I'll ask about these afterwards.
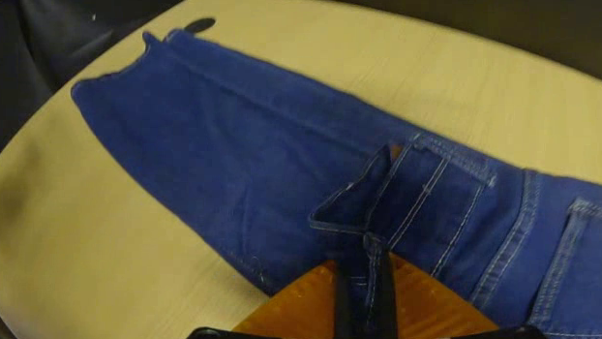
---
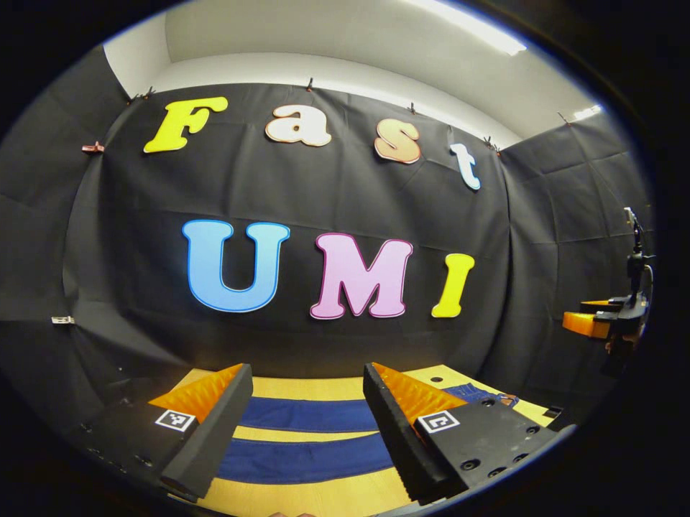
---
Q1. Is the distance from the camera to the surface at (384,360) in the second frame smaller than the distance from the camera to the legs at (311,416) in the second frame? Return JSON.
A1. {"estimate": false}

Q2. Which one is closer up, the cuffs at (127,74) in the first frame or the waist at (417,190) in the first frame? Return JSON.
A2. {"estimate": "waist"}

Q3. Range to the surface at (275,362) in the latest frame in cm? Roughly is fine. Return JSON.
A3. {"estimate_cm": 71}

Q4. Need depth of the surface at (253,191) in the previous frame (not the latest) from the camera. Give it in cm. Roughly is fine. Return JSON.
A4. {"estimate_cm": 24}

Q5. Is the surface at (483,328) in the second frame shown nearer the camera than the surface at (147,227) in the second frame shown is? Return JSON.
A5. {"estimate": false}

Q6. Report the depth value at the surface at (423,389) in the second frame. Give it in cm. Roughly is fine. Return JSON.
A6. {"estimate_cm": 10}

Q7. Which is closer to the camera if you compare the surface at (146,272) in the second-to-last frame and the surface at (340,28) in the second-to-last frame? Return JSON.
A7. {"estimate": "surface at (146,272) in the second-to-last frame"}

